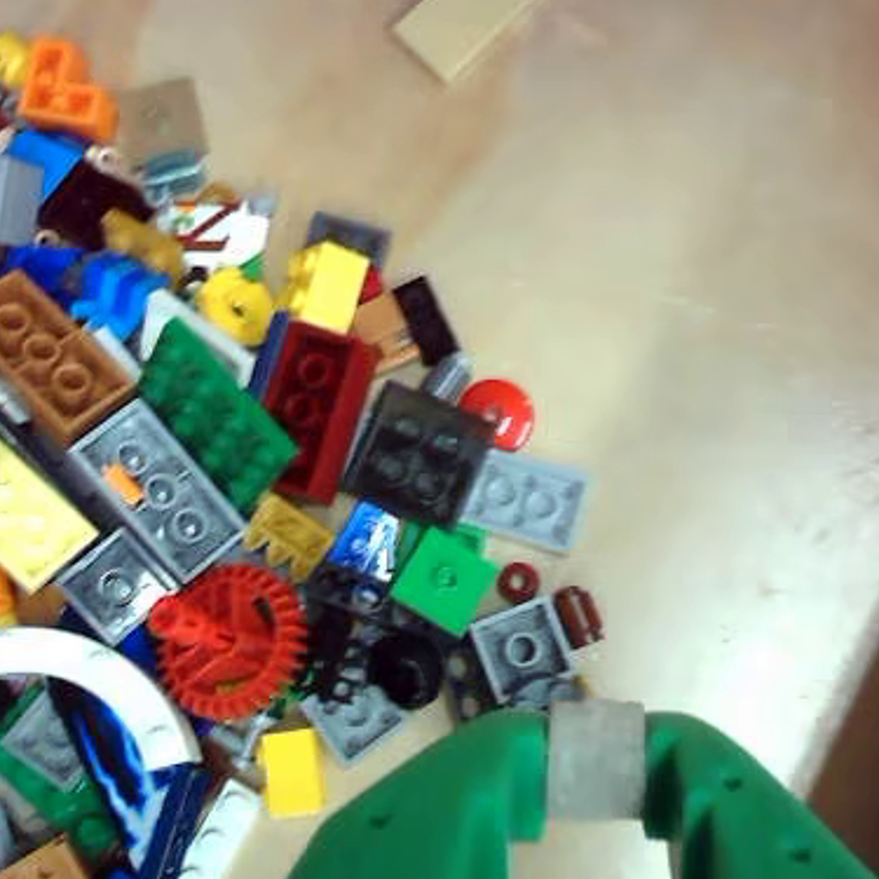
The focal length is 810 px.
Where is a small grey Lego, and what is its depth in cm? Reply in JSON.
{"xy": [591, 758], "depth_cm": 11.8}
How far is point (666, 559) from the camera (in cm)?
19.0
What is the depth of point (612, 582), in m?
0.190
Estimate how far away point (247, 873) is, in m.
0.180
